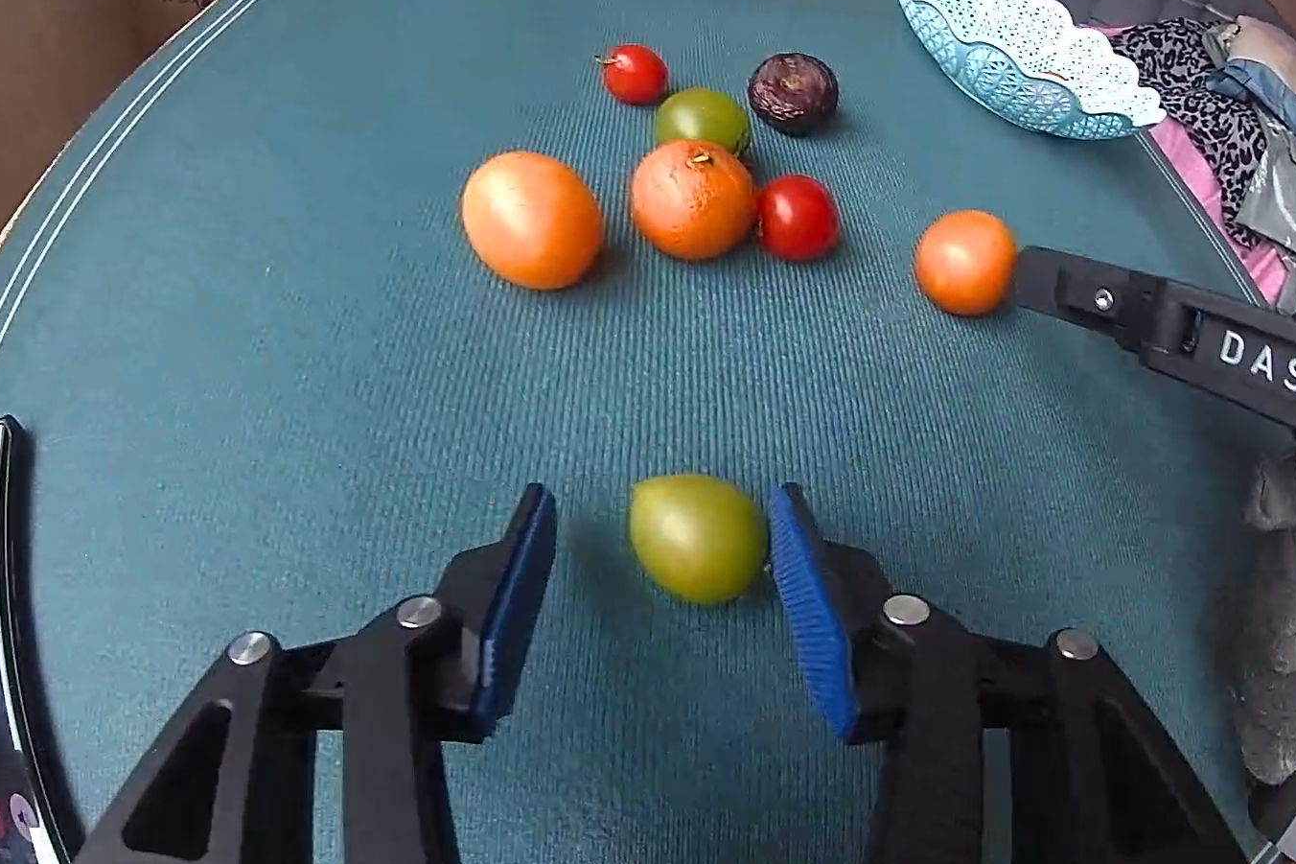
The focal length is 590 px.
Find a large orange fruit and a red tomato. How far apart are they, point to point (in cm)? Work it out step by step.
Large orange fruit: at (533, 223), depth ≈ 15.5 cm
Red tomato: at (799, 223), depth ≈ 18.3 cm
Difference in the image plane ≈ 8.0 cm
Depth difference = 18.3 - 15.5 = 2.8 cm
Distance = √(difference in the image plane² + depth difference²) = √(8.0² + 2.8²) = 8.5 cm
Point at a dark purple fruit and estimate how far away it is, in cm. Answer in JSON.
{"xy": [795, 89], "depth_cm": 23.5}
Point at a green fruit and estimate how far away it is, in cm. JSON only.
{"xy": [699, 535], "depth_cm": 11.7}
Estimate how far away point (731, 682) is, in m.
0.119
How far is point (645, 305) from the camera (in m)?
0.179
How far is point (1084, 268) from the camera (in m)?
0.127
